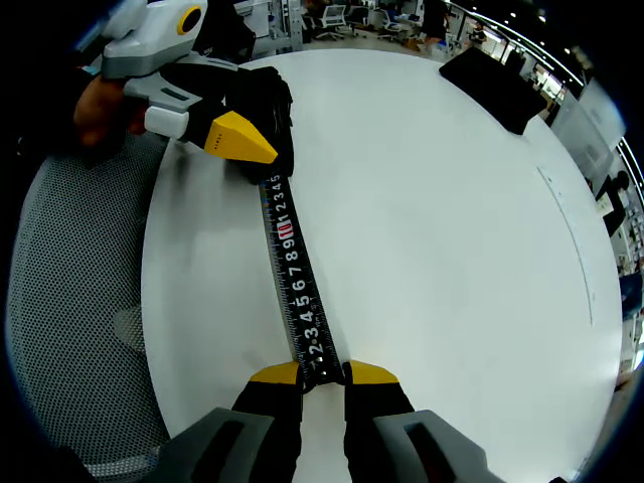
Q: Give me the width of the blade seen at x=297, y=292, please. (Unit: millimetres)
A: around 23 mm
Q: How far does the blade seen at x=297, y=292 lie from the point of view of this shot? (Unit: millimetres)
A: around 121 mm
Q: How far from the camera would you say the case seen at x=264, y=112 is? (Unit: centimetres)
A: around 13.6 cm
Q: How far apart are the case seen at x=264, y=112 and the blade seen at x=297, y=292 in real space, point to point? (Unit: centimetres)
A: around 13.9 cm
